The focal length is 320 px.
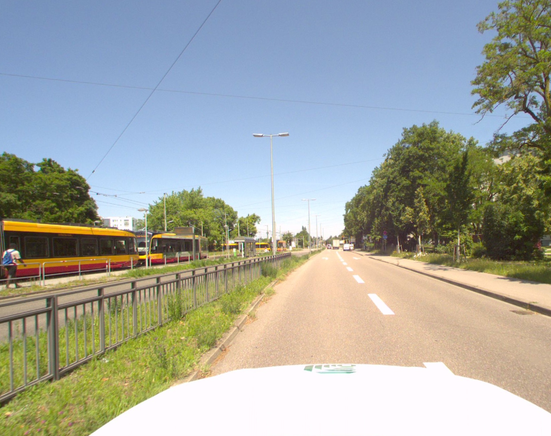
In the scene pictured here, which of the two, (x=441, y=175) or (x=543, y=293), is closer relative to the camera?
(x=543, y=293)

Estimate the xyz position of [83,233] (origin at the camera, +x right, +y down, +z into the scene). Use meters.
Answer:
(-13.22, 1.20, 25.21)

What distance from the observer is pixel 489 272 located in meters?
12.9

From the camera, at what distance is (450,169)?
18.3 meters

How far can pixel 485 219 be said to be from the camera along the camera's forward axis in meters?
20.6

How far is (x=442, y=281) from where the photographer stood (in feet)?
39.5

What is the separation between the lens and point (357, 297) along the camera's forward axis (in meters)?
8.85

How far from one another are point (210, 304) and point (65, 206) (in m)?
52.8

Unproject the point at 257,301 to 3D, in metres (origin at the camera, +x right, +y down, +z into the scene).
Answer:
(-0.40, 2.12, 8.26)

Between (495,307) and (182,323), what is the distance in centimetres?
679

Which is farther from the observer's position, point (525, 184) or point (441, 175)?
point (441, 175)

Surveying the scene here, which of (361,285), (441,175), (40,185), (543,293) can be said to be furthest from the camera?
(40,185)

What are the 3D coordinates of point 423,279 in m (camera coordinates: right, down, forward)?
(6.39, 2.58, 12.79)

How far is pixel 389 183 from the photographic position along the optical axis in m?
38.3

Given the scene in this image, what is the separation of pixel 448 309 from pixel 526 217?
17574 millimetres

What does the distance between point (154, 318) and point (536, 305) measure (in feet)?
25.9

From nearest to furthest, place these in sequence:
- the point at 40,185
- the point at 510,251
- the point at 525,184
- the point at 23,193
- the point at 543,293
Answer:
the point at 543,293
the point at 510,251
the point at 525,184
the point at 40,185
the point at 23,193

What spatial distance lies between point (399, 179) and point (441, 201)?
5.93m

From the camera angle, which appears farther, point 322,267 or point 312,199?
point 312,199

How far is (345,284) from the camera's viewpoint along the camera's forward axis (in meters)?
11.8

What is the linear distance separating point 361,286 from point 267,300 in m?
3.99

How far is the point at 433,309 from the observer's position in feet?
22.3

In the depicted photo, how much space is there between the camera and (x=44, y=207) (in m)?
48.3
